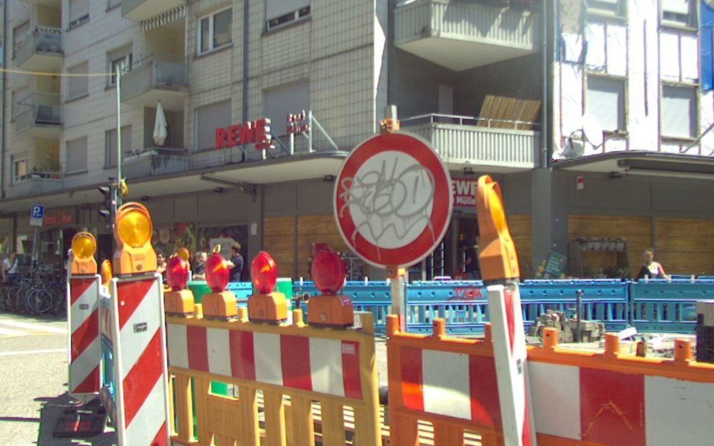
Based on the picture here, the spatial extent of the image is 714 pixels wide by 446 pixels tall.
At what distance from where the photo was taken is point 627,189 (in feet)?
58.2

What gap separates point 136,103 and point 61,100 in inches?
245

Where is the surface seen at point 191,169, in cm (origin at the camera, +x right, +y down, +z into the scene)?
(-486, -153, 1935)

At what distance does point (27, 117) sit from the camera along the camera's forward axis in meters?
24.0

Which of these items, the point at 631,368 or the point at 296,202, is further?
the point at 296,202

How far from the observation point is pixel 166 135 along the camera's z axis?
22118mm

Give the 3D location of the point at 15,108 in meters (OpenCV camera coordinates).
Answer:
(-13.78, -4.53, 25.59)

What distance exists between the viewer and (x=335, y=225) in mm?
16628

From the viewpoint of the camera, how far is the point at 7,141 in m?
27.1

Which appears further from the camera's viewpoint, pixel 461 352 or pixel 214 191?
pixel 214 191

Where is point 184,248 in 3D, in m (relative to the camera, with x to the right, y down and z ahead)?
(-5.26, 0.74, 20.04)

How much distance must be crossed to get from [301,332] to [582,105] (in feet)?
42.7

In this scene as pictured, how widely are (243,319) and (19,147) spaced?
65.7 ft

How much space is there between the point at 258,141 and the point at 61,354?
6918mm

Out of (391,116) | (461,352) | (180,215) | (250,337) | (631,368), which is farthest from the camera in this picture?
(180,215)

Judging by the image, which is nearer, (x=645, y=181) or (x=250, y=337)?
(x=250, y=337)

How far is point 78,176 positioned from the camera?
23.2m

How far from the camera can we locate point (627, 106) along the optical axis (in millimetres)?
17986

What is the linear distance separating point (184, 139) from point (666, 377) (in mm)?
13658

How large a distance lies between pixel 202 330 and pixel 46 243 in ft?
64.4

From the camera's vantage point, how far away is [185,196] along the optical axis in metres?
20.1

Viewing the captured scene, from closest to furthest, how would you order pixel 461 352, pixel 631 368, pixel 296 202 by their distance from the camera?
pixel 631 368
pixel 461 352
pixel 296 202

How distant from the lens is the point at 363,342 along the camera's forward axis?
12.5 meters
